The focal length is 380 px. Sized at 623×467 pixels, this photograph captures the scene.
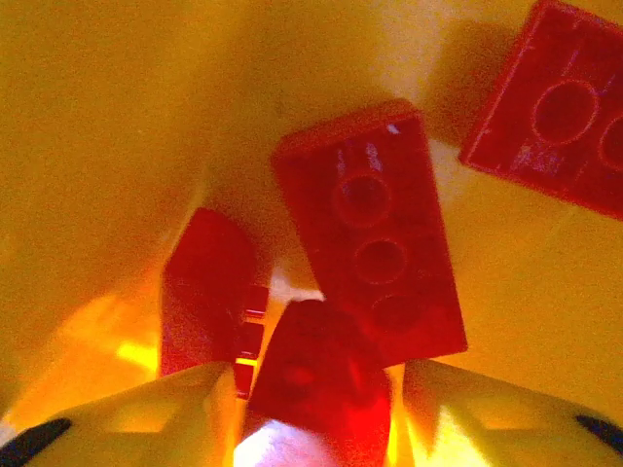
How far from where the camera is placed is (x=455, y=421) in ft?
0.227

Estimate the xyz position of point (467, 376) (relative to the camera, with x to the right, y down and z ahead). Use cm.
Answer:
(3.3, 2.9, 8.0)

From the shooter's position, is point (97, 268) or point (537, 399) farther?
point (97, 268)

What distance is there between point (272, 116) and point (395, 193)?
1.53 inches

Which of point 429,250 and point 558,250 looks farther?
point 558,250

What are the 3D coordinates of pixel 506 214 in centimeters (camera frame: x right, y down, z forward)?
(5.5, -0.7, 10.8)

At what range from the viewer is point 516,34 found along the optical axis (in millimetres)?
89

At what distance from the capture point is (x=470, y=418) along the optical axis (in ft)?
0.209

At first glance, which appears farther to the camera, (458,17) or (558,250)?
(558,250)

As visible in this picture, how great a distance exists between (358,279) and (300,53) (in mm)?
57

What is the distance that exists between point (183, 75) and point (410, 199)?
0.064 m

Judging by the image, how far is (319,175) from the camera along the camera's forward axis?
85 millimetres

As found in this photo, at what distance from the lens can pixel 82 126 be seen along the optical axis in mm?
102

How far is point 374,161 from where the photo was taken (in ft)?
0.272

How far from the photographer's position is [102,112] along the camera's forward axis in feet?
0.328

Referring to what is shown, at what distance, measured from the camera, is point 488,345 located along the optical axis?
0.128m

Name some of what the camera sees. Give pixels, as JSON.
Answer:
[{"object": "red brick", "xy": [316, 374]}]
